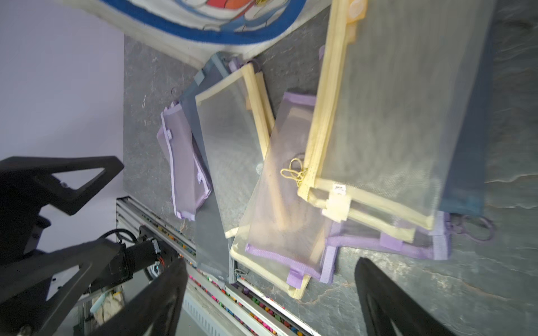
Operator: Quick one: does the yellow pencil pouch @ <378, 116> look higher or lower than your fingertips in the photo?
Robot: higher
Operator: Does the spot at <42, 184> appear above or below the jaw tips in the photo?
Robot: above
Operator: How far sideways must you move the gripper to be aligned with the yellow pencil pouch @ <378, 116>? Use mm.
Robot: 100 to the right
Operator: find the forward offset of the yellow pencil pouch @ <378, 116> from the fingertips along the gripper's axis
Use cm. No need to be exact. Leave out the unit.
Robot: 11
